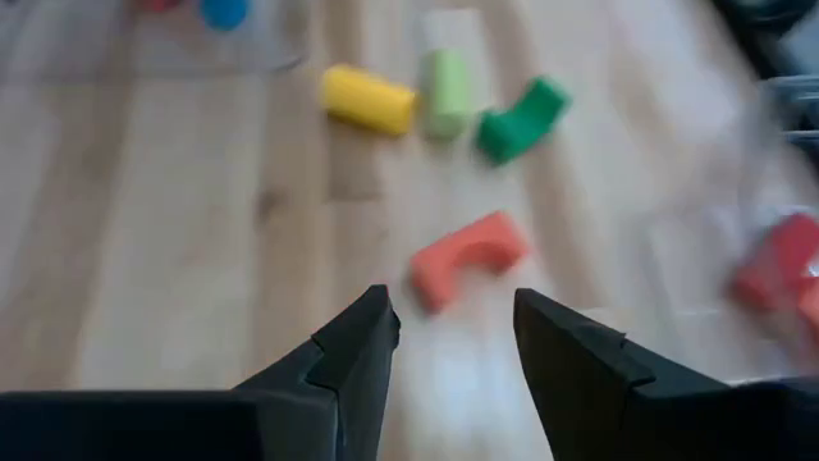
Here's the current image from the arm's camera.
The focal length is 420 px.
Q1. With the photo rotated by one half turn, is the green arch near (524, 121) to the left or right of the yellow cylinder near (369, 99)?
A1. Left

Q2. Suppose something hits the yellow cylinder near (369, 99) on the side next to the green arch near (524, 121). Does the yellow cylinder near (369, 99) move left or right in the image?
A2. Left

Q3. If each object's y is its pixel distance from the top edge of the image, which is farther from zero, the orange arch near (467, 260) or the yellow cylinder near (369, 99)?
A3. The orange arch

